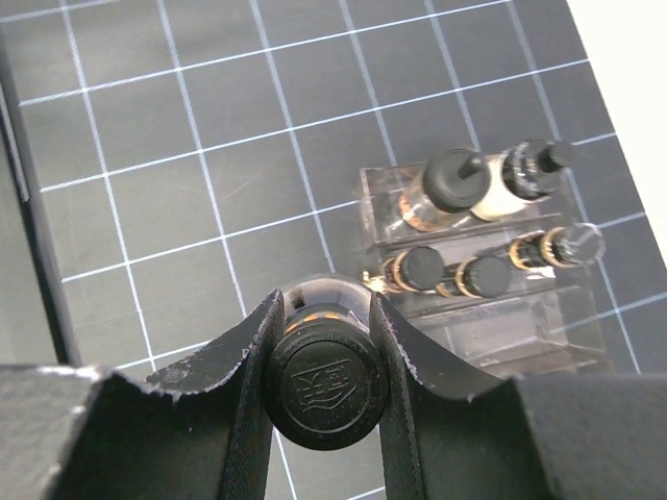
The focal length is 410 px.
What's the camera depth reading for the rack at column 490, row 318 in centimetres?
Depth: 47.9 cm.

need distance the spot at column 60, row 303 to the rack at column 490, row 318
Give it in centimetres.
Just about 48.6 cm.

From the camera, how far is the cap at column 325, row 382 in centimetres?
About 9.9 cm.

Check if the spot at column 183, row 231 is closer to camera than the spot at column 414, row 463.
No

Quick one: the spot at column 14, row 213 or the spot at column 318, row 372, which is farther out from the camera?
It's the spot at column 14, row 213.

